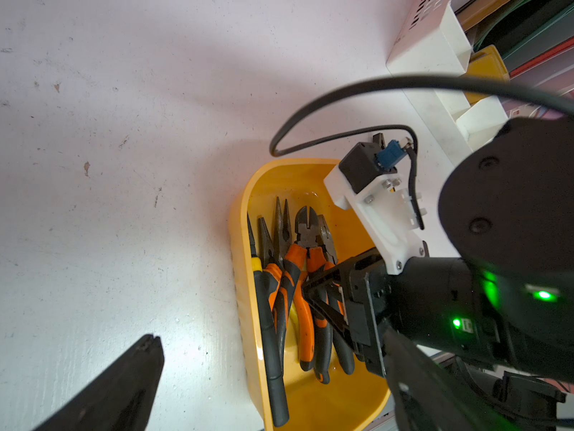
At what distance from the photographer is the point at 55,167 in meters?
0.173

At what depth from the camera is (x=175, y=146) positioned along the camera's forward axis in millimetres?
224

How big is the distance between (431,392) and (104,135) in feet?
0.837

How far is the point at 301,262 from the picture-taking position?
0.816ft

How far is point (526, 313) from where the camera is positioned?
0.368 feet

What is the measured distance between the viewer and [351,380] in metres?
0.283

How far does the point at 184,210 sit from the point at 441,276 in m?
0.210

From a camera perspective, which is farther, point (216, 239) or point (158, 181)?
point (216, 239)

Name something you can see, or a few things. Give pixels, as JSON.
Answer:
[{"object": "tray", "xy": [240, 284]}]

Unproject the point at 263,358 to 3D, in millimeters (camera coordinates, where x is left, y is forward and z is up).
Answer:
(20, 202, -112)

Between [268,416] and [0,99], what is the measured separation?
0.298 m

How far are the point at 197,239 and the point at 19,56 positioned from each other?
18.8 centimetres

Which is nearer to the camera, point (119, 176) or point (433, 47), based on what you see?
point (119, 176)

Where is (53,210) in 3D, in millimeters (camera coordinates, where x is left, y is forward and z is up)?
(179, 171, 4)

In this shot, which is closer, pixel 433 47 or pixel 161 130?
pixel 161 130

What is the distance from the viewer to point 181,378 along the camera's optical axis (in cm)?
20.9

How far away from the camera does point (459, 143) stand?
49.0 cm

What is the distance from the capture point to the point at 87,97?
0.188 m
